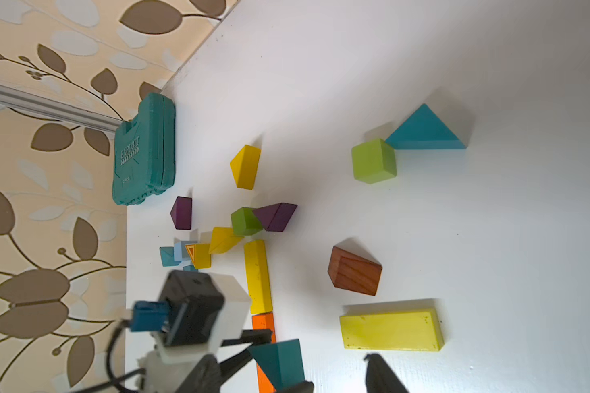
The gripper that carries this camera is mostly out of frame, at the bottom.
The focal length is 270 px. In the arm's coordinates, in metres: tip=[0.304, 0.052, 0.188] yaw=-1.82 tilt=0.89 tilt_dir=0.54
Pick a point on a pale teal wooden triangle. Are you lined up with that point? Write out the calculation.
Pale teal wooden triangle: pixel (424, 129)
Spot straight below the gripper: (430, 301)
Offset right in the picture ≈ 0.009 m, ignoring height (the point only appears left of the landing spot because of the viewpoint)
Offset up in the picture ≈ 0.131 m
Picture right, in the arm's axes = (cos(yaw), sin(yaw)) = (cos(-1.82), sin(-1.82)) = (-0.247, -0.969)
Picture up, in the arm's axes = (-sin(yaw), cos(yaw)) = (0.969, -0.247)
Move = offset right × picture right + offset up × picture up = 0.009 × (-0.247, -0.969) + 0.131 × (0.969, -0.247) = (0.125, -0.041) m
Target = tip + move = (0.304, 0.052) + (0.125, -0.041) = (0.429, 0.011) m
Distance to move = √(0.125² + (-0.041)²) = 0.132 m
Lined up (within 0.02 m)? 0.132 ≥ 0.02, so no
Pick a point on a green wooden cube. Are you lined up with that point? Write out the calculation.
Green wooden cube: pixel (244, 221)
Spot straight below the gripper: (430, 301)
Offset right in the picture ≈ -0.215 m
Offset up in the picture ≈ 0.075 m
Picture right, in the arm's axes = (cos(yaw), sin(yaw)) = (cos(-1.82), sin(-1.82)) = (-0.247, -0.969)
Picture up, in the arm's axes = (-sin(yaw), cos(yaw)) = (0.969, -0.247)
Move = offset right × picture right + offset up × picture up = -0.215 × (-0.247, -0.969) + 0.075 × (0.969, -0.247) = (0.126, 0.190) m
Target = tip + move = (0.304, 0.052) + (0.126, 0.190) = (0.430, 0.242) m
Distance to move = √(0.126² + 0.190²) = 0.228 m
Lined up (within 0.02 m)? 0.228 ≥ 0.02, so no
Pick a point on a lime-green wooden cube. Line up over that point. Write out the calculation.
Lime-green wooden cube: pixel (374, 160)
Spot straight below the gripper: (430, 301)
Offset right in the picture ≈ -0.031 m
Offset up in the picture ≈ 0.115 m
Picture right, in the arm's axes = (cos(yaw), sin(yaw)) = (cos(-1.82), sin(-1.82)) = (-0.247, -0.969)
Picture up, in the arm's axes = (-sin(yaw), cos(yaw)) = (0.969, -0.247)
Move = offset right × picture right + offset up × picture up = -0.031 × (-0.247, -0.969) + 0.115 × (0.969, -0.247) = (0.119, 0.002) m
Target = tip + move = (0.304, 0.052) + (0.119, 0.002) = (0.423, 0.054) m
Distance to move = √(0.119² + 0.002²) = 0.119 m
Lined up before moving (within 0.02 m)? 0.119 ≥ 0.02, so no
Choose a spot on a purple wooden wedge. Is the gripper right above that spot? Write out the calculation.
Purple wooden wedge: pixel (276, 216)
Spot straight below the gripper: (430, 301)
Offset right in the picture ≈ -0.161 m
Offset up in the picture ≈ 0.078 m
Picture right, in the arm's axes = (cos(yaw), sin(yaw)) = (cos(-1.82), sin(-1.82)) = (-0.247, -0.969)
Picture up, in the arm's axes = (-sin(yaw), cos(yaw)) = (0.969, -0.247)
Move = offset right × picture right + offset up × picture up = -0.161 × (-0.247, -0.969) + 0.078 × (0.969, -0.247) = (0.115, 0.137) m
Target = tip + move = (0.304, 0.052) + (0.115, 0.137) = (0.419, 0.189) m
Distance to move = √(0.115² + 0.137²) = 0.179 m
Lined up (within 0.02 m)? 0.179 ≥ 0.02, so no
